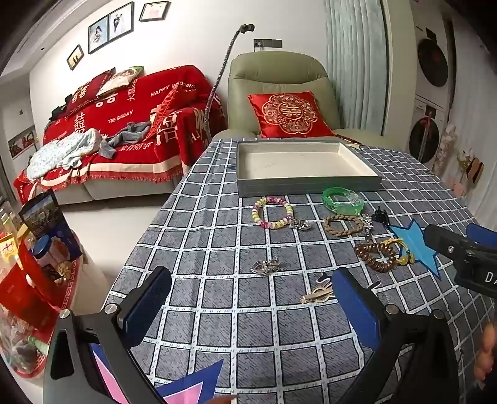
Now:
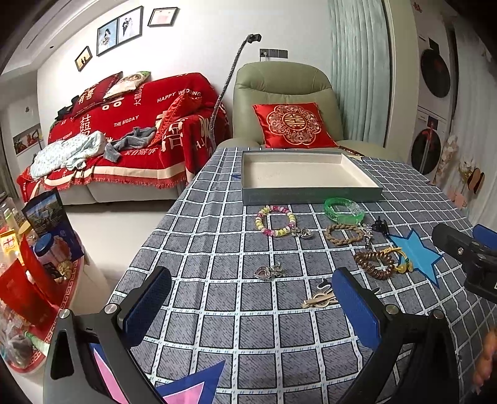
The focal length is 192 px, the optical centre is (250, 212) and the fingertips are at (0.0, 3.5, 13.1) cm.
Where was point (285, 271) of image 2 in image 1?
[283, 265]
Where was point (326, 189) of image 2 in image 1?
[323, 179]
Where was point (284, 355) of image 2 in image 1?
[283, 353]
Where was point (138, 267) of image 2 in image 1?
[133, 265]
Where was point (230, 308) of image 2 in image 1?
[227, 305]
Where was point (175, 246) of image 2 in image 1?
[170, 242]
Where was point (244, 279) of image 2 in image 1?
[241, 275]
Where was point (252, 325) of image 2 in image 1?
[250, 322]
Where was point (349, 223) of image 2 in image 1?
[349, 213]
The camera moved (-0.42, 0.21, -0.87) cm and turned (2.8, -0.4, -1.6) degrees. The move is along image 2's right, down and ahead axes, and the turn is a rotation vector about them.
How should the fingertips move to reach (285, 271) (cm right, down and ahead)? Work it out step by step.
In image 1: (283, 265)
Lens distortion: small
Corrected for the turn = (283, 265) rotated by (-2.8, 0.4, 1.6) degrees = (283, 276)
Disparity in y = 276 − 271 = 5 px, too small to triangulate
Depth by eye ≈ 22.5 cm
Right of the camera ≈ 4.3 cm
Down from the camera ≈ 7.2 cm
Offset = (right, down, depth) − fingertips = (4.3, 7.2, 22.5) − (0.0, 3.5, 13.1) = (4.3, 3.7, 9.4) cm
Would closing now pinch that exact spot? no
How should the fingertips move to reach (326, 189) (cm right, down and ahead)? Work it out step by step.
In image 1: (323, 179)
Lens distortion: small
Corrected for the turn = (323, 179) rotated by (-2.8, 0.4, 1.6) degrees = (325, 191)
Disparity in y = 191 − 189 = 2 px, too small to triangulate
Depth by eye ≈ 32.4 cm
Right of the camera ≈ 13.5 cm
Down from the camera ≈ -4.1 cm
Offset = (right, down, depth) − fingertips = (13.5, -4.1, 32.4) − (0.0, 3.5, 13.1) = (13.5, -7.6, 19.3) cm
Would closing now pinch that exact spot? no
